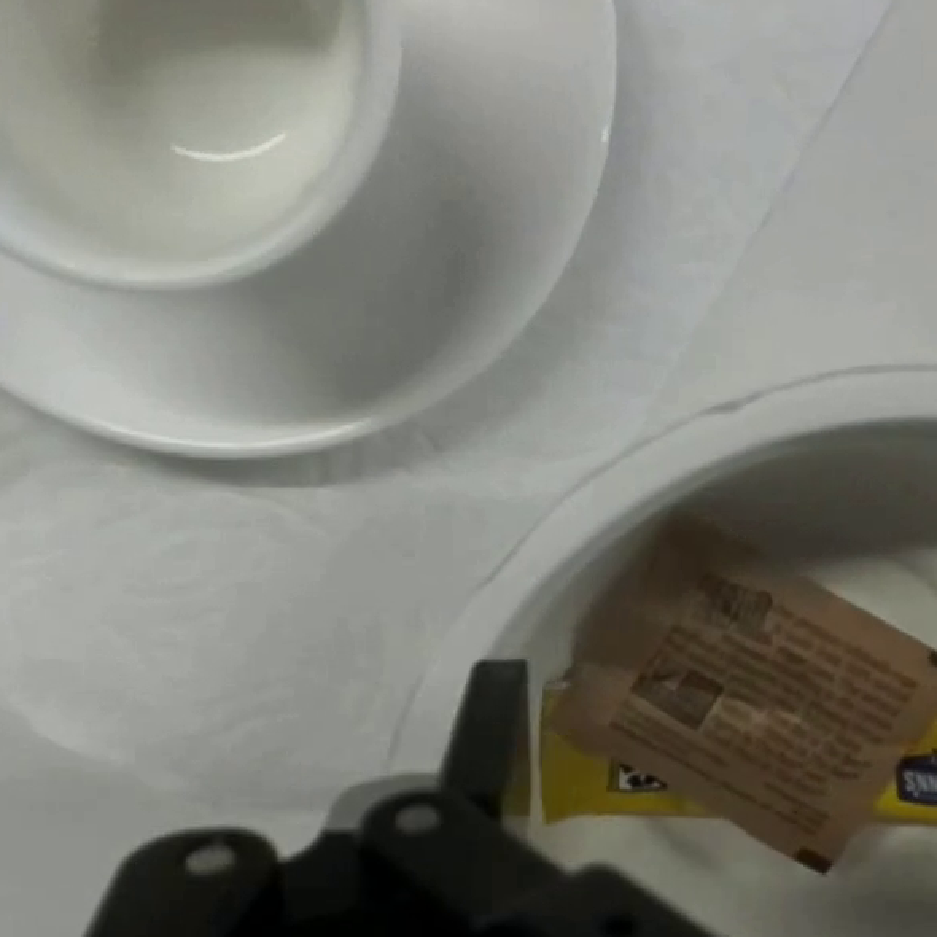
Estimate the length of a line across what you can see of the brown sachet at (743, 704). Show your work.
True size ≈ 6.6 cm
Endpoints: (586, 618), (890, 785)
Size in pixels = √((890 - 586)² + (785 - 618)²) = 347 px
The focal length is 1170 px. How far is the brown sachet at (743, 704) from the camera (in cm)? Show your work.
Distance from the camera = focal length · true size / size in pixels = 1170 · 6.6 / 347 = 22.3 cm
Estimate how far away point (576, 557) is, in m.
0.169
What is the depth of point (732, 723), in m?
0.219
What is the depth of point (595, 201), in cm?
18.9
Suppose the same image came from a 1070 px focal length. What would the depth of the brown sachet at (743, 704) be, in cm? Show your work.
Distance from the camera = focal length · true size / size in pixels = 1070 · 6.6 / 347 = 20.4 cm
